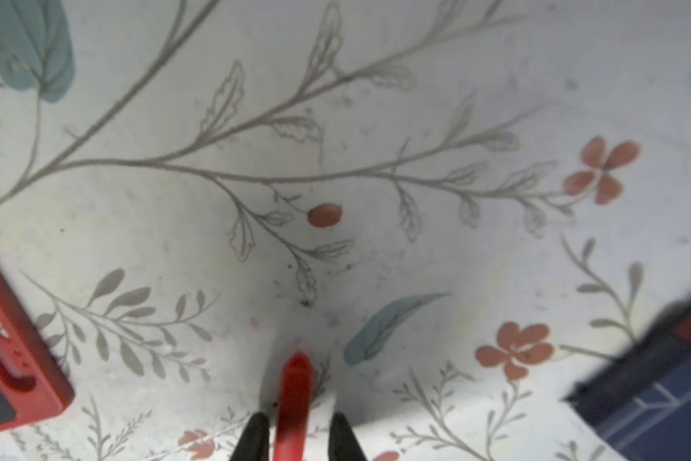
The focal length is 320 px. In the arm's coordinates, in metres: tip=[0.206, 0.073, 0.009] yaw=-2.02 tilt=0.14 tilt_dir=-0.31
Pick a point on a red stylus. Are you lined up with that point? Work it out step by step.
Red stylus: pixel (297, 378)
Where the gripper would land: (302, 431)
Error right in the image ≈ -0.002 m
Error up in the image ≈ 0.019 m
Image right, in the arm's axes = (cos(yaw), sin(yaw)) = (cos(-2.02), sin(-2.02)) = (-0.434, -0.901)
Image up, in the arm's axes = (-sin(yaw), cos(yaw)) = (0.901, -0.434)
Move = error right * image right + error up * image up = -0.002 * (-0.434, -0.901) + 0.019 * (0.901, -0.434) = (0.018, -0.006) m
New position = tip + move = (0.206, 0.073) + (0.018, -0.006) = (0.224, 0.067) m
Distance to move = sqrt(0.018^2 + (-0.006)^2) = 0.019 m
Lined up (within 0.02 m)? 0.019 < 0.02, so yes
